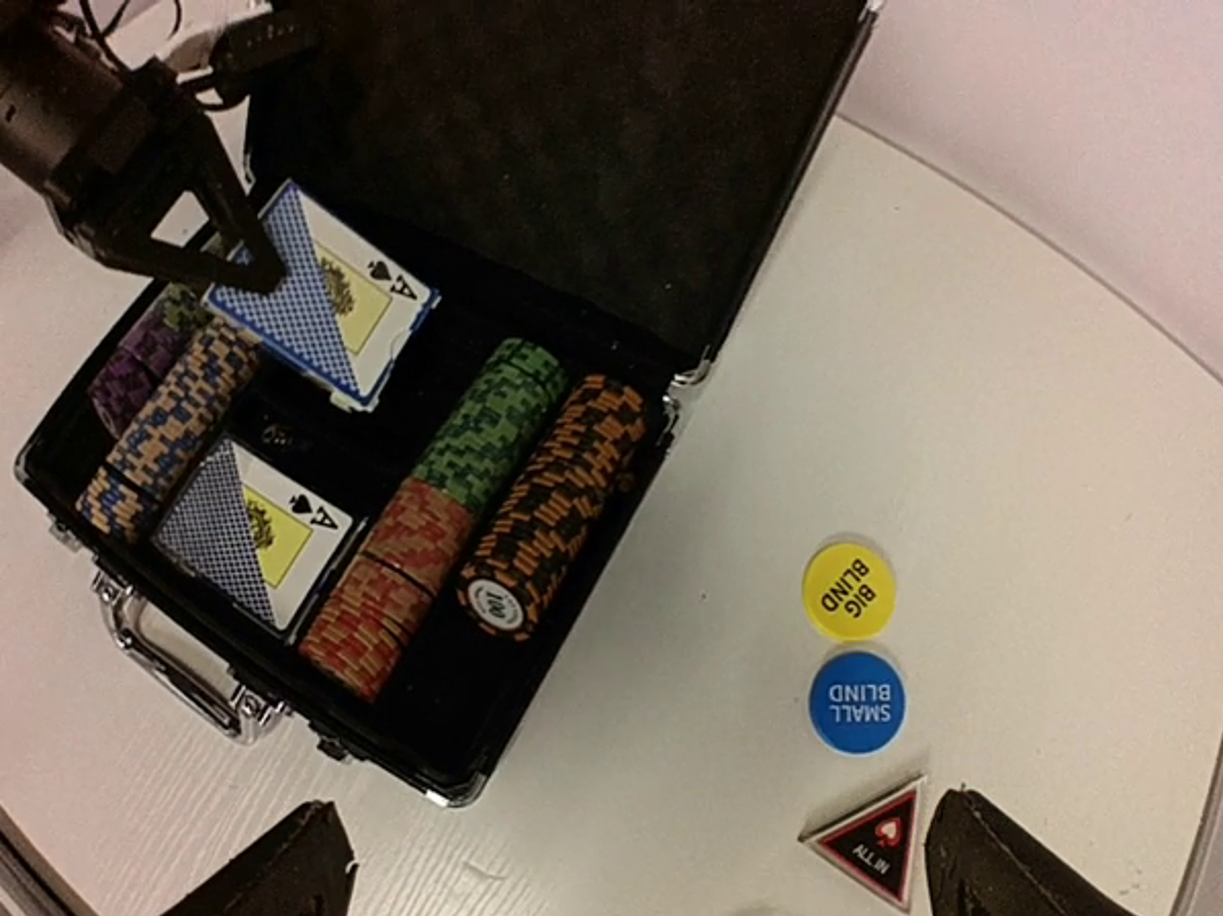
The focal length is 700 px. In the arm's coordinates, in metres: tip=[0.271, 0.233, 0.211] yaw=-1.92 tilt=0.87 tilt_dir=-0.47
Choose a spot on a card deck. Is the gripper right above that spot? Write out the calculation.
Card deck: pixel (328, 297)
Spot straight below the gripper: (572, 798)
Error right in the picture ≈ -0.115 m
Error up in the picture ≈ 0.203 m
Picture right, in the arm's axes = (cos(yaw), sin(yaw)) = (cos(-1.92), sin(-1.92)) = (-0.342, -0.940)
Picture up, in the arm's axes = (-sin(yaw), cos(yaw)) = (0.940, -0.342)
Move = error right × picture right + error up × picture up = -0.115 × (-0.342, -0.940) + 0.203 × (0.940, -0.342) = (0.230, 0.039) m
Goal = tip + move = (0.271, 0.233) + (0.230, 0.039) = (0.501, 0.272) m
Distance to move = √(0.230² + 0.039²) = 0.233 m
Lined up (within 0.02 m)? 0.233 ≥ 0.02, so no
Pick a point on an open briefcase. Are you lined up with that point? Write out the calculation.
Open briefcase: pixel (573, 144)
Spot straight below the gripper: (572, 798)
Error right in the picture ≈ -0.010 m
Error up in the picture ≈ 0.273 m
Picture right, in the arm's axes = (cos(yaw), sin(yaw)) = (cos(-1.92), sin(-1.92)) = (-0.342, -0.940)
Picture up, in the arm's axes = (-sin(yaw), cos(yaw)) = (0.940, -0.342)
Move = error right × picture right + error up × picture up = -0.010 × (-0.342, -0.940) + 0.273 × (0.940, -0.342) = (0.260, -0.084) m
Goal = tip + move = (0.271, 0.233) + (0.260, -0.084) = (0.531, 0.149) m
Distance to move = √(0.260² + (-0.084)²) = 0.273 m
Lined up (within 0.02 m)? 0.273 ≥ 0.02, so no
